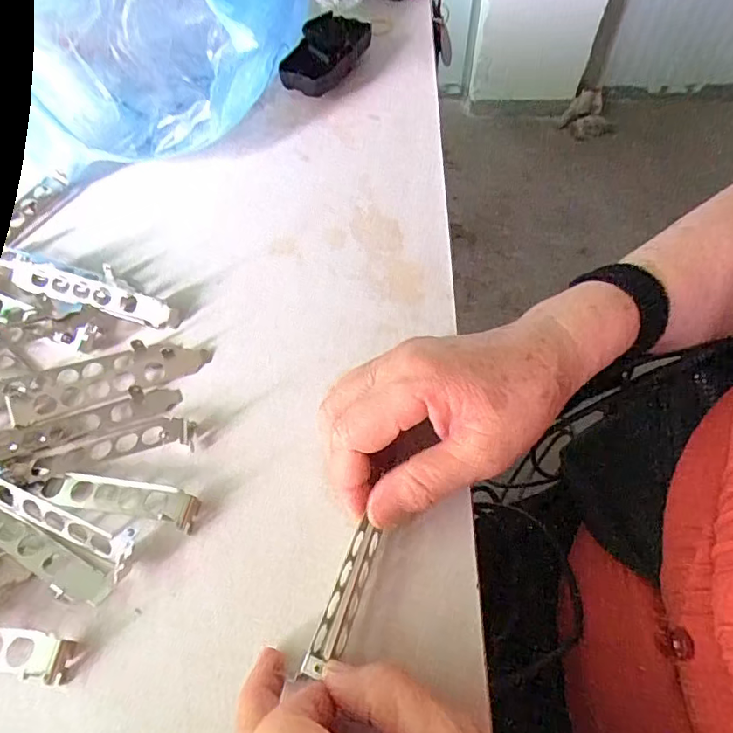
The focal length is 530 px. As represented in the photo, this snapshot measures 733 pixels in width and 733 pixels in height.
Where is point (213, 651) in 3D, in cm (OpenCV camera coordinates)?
(-7.6, 14.1, 26.1)

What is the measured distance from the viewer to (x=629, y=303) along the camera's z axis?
0.278 meters

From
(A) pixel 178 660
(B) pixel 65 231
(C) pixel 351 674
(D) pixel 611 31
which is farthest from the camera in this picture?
(D) pixel 611 31

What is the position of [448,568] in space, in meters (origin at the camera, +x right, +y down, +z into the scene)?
(0.043, 0.106, 0.278)

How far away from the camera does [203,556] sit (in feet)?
0.934

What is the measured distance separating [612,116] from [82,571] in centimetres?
173.3

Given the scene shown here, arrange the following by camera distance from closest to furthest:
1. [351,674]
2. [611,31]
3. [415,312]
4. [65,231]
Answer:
[351,674] → [415,312] → [65,231] → [611,31]

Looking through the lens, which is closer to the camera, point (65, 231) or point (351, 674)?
point (351, 674)

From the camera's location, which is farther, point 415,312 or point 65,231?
point 65,231

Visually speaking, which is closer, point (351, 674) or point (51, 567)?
point (351, 674)

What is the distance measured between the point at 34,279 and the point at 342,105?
11.93 inches

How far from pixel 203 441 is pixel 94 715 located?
0.141m

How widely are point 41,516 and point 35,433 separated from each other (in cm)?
5.3

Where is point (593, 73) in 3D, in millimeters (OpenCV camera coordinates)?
(618, -796, 1431)

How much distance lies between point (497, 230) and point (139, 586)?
126.2cm

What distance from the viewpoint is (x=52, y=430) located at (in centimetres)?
31.5

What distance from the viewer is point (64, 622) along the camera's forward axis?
26.6 centimetres

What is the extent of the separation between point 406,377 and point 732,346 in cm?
21.5

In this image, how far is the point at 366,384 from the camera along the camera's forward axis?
0.271m

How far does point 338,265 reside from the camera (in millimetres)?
387

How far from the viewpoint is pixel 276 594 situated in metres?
0.275

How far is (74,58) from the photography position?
43.7 centimetres

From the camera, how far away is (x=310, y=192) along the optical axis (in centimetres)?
42.4
